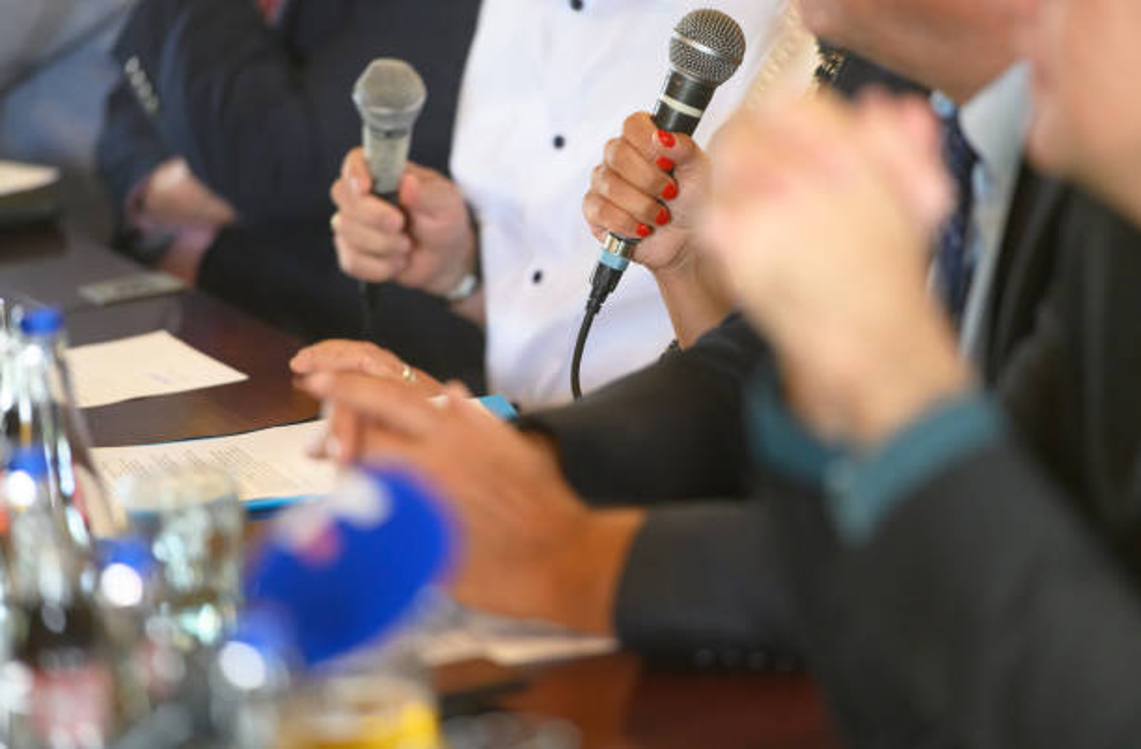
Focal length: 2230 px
The scene depth at the handheld microphone located at x=675, y=114 is 1.6 m.
